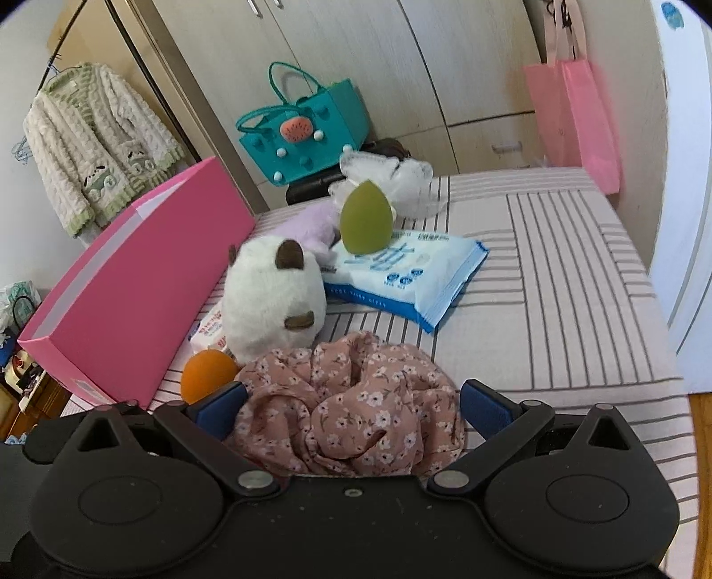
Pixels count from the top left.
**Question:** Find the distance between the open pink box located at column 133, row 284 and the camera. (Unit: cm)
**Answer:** 24.5 cm

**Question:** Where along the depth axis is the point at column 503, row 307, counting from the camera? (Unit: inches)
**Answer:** 7.3 in

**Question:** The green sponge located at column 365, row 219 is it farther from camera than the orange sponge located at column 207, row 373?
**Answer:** Yep

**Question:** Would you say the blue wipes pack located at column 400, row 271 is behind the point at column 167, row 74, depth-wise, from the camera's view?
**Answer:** Nope

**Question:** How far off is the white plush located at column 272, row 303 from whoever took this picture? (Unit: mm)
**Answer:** 183 mm

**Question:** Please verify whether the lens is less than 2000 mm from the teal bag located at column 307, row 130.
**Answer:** Yep

